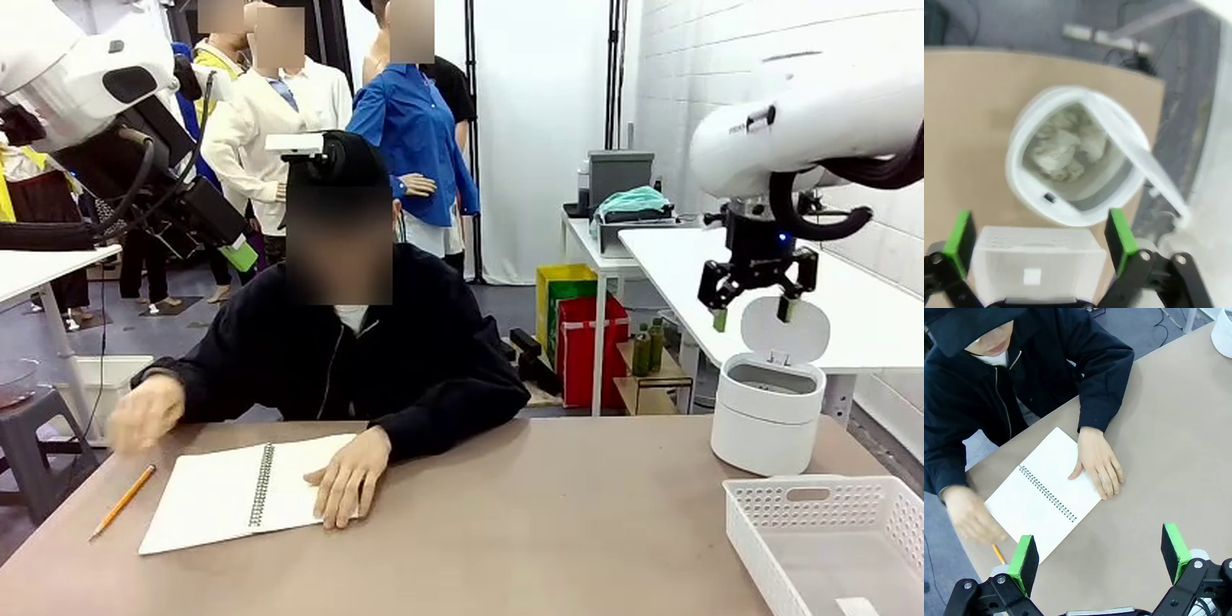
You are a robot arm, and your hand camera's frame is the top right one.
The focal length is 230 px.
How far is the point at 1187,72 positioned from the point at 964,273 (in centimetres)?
153.6

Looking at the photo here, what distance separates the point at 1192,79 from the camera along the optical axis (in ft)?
4.361

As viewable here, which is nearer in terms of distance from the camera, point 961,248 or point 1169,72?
point 961,248

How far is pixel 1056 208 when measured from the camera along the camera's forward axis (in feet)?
0.779

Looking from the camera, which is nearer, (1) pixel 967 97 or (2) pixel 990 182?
(1) pixel 967 97

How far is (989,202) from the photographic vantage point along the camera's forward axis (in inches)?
14.19

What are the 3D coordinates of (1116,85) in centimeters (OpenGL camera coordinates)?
(6.0, 10.4, -34.4)

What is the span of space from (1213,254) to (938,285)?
60.18 inches

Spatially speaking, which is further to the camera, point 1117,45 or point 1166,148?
point 1166,148

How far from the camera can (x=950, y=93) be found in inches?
11.55

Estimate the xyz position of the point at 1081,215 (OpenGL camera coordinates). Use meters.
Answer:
(0.004, -0.067, -0.249)

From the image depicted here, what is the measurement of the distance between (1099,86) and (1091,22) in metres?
0.974

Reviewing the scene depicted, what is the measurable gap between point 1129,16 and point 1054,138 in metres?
1.170

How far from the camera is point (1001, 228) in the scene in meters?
0.370

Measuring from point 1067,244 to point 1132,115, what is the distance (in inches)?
9.04

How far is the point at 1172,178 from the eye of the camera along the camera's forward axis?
1.523 metres

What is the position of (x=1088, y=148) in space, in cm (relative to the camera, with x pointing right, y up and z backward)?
(1.5, 0.8, -33.4)

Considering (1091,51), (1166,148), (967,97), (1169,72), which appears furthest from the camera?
(1166,148)

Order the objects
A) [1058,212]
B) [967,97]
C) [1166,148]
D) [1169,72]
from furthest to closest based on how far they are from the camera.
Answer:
[1166,148] → [1169,72] → [967,97] → [1058,212]

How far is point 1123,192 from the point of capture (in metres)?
0.251

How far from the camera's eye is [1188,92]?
1352 mm

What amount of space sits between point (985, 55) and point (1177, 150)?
1419mm

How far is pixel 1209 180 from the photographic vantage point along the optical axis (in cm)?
135.6
